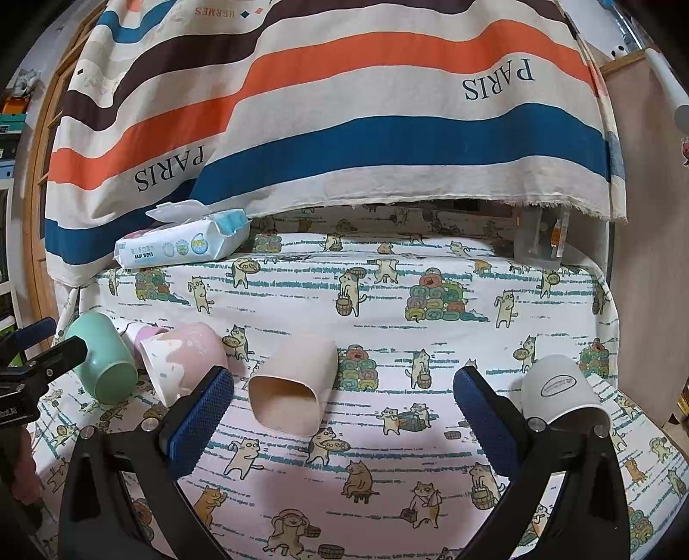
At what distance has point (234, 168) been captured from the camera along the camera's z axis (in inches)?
13.15

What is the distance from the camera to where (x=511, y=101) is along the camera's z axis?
204 millimetres

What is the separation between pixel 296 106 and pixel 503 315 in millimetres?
386

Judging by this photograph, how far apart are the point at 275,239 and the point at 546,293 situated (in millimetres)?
403

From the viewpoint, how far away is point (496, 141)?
257 millimetres

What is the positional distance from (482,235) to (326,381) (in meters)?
0.356

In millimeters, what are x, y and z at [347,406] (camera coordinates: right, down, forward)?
(3, 129, 274)

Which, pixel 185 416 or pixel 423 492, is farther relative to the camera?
pixel 423 492

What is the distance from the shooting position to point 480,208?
1.387 ft

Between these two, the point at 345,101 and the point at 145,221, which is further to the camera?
the point at 145,221

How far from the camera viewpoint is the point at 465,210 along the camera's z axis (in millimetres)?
425

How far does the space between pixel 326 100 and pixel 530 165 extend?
10.30 inches

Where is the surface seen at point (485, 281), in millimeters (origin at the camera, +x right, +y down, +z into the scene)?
(167, -11, 281)

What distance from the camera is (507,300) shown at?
28.6 cm

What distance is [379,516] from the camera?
138 mm

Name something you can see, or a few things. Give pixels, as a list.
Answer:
- beige cup (293, 388)

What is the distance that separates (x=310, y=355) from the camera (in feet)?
0.863

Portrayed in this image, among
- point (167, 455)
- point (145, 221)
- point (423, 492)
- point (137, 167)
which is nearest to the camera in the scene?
point (167, 455)
